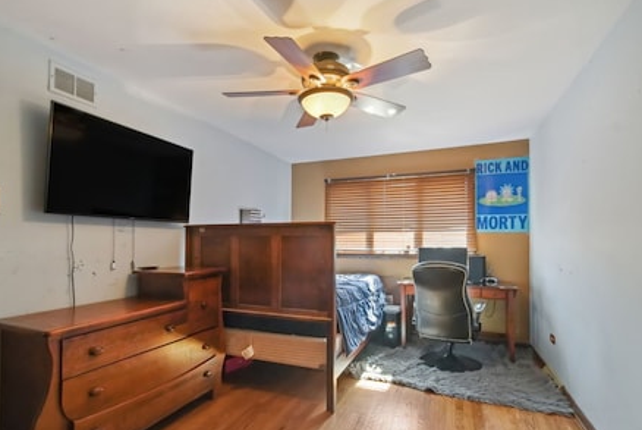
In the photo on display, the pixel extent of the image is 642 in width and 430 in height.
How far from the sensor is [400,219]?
13.6 feet

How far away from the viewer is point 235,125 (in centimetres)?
323

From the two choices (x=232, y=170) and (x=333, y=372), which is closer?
(x=333, y=372)

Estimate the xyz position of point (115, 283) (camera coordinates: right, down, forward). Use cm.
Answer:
(-145, 49, 224)

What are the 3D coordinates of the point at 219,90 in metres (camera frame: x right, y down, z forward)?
(-0.76, -0.92, 2.48)

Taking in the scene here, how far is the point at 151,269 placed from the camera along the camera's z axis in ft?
7.93

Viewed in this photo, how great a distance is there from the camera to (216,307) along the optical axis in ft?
8.00

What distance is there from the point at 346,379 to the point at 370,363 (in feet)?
1.13

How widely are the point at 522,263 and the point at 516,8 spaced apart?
2.85 metres

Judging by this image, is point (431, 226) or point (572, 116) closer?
point (572, 116)

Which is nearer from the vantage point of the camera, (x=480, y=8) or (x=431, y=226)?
(x=480, y=8)

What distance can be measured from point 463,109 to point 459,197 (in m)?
1.36

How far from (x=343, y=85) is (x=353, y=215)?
257cm

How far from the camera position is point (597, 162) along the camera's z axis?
1893 millimetres

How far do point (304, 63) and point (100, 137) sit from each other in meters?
1.33

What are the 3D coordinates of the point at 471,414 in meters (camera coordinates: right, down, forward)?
(1.02, 1.36, 2.08)

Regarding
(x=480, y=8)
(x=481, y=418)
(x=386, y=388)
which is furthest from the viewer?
(x=386, y=388)

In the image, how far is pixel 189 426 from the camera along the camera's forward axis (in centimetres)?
196

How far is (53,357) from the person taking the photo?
1.41m

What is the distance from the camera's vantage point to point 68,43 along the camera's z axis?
1924 mm

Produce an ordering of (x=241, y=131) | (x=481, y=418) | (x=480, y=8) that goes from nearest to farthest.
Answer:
1. (x=480, y=8)
2. (x=481, y=418)
3. (x=241, y=131)

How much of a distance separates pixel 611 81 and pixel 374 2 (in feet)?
4.38

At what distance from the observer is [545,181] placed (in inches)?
117
